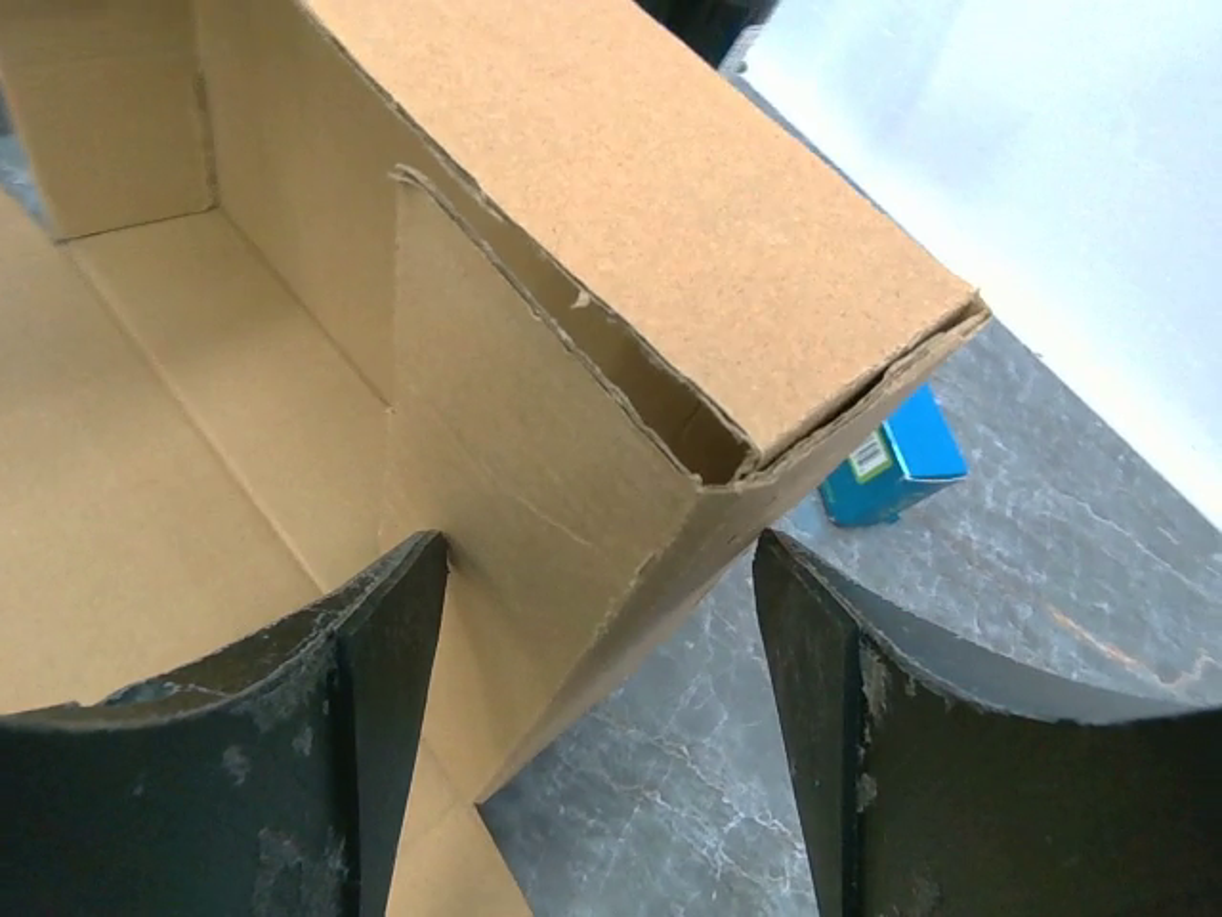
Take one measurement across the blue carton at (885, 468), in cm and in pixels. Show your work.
Real span ≈ 6.4 cm
Edges: (826, 506), (950, 427)
Apparent span = sqrt((950 - 826)^2 + (506 - 427)^2) = 147 px
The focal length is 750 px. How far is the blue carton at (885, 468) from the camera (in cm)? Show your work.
Depth = focal length * real span / apparent span = 750 * 6.4 / 147 = 32.7 cm
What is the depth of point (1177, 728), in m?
0.042
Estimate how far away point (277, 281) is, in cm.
30.4
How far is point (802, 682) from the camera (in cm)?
11.4
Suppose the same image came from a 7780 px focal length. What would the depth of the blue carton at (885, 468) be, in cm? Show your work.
Depth = focal length * real span / apparent span = 7780 * 6.4 / 147 = 338.7 cm
